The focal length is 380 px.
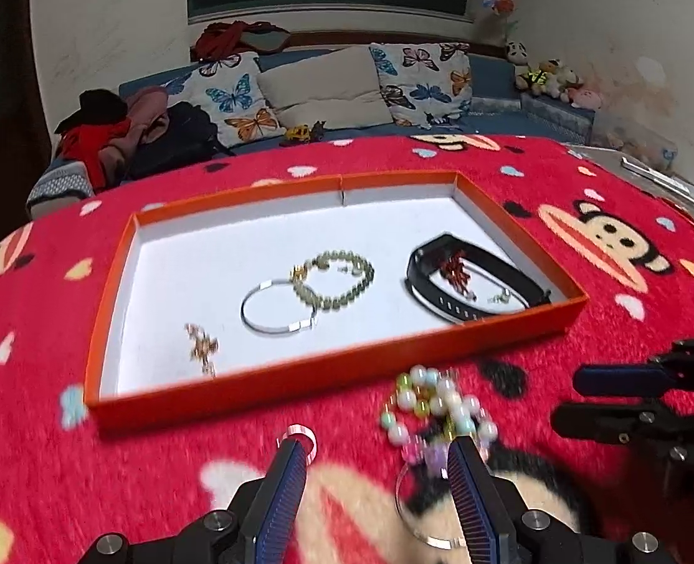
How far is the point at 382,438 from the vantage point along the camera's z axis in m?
0.171

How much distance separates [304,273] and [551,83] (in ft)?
7.536

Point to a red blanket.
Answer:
(63, 505)

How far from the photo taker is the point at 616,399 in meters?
0.181

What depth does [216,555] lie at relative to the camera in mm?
61

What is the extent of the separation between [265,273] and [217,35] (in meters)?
1.872

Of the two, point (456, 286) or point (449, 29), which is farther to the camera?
point (449, 29)

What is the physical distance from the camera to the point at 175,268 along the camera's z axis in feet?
0.893

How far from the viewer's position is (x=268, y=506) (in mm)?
79

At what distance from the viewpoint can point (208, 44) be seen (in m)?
1.534

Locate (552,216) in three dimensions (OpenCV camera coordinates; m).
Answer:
(0.214, -0.077, 0.362)

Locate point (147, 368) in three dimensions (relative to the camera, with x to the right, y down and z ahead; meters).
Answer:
(-0.119, 0.046, 0.200)

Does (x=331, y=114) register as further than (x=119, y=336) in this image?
Yes

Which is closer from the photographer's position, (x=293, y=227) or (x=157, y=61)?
(x=293, y=227)

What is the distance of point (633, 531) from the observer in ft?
0.387

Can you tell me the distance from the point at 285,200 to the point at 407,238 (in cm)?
10.9

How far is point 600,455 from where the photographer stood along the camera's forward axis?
156 mm

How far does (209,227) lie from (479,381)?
0.246 m
